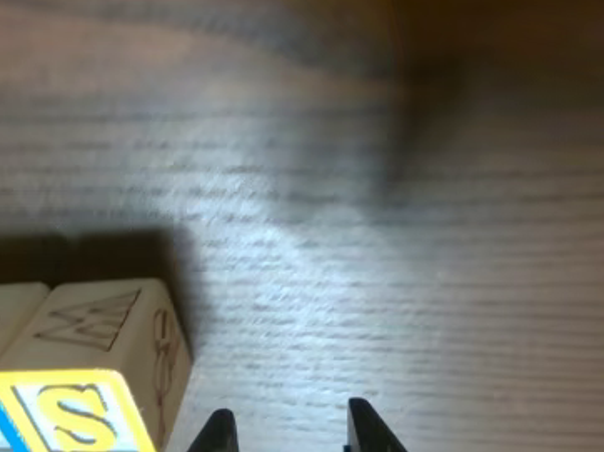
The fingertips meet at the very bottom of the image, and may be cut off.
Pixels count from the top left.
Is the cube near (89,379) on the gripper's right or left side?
Left

